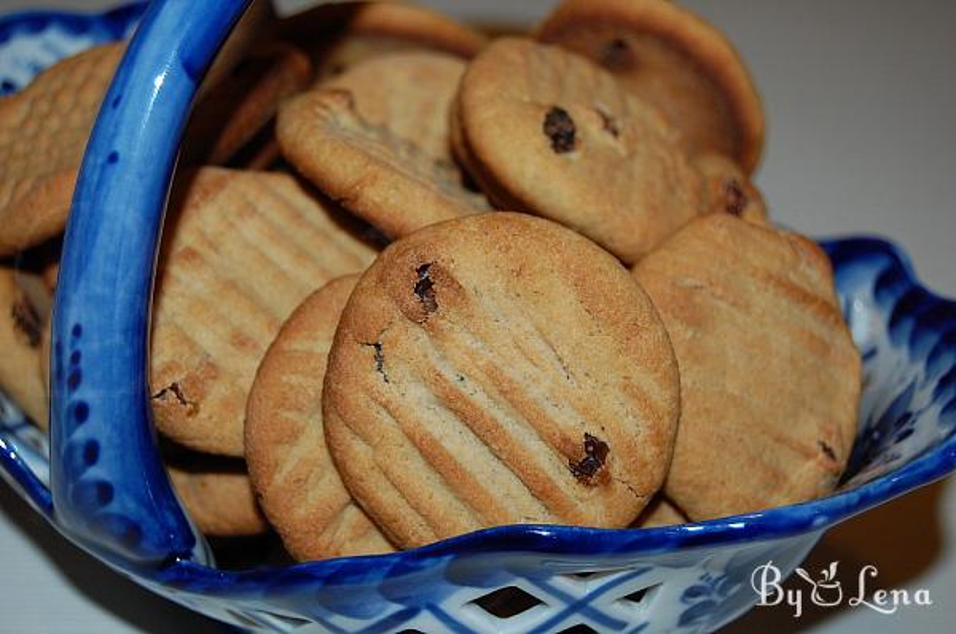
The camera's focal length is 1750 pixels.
For the cookie at (497, 384), the width is 0.063 m.
In this image, the depth of the cookie at (497, 384) is roughly 0.314 m.
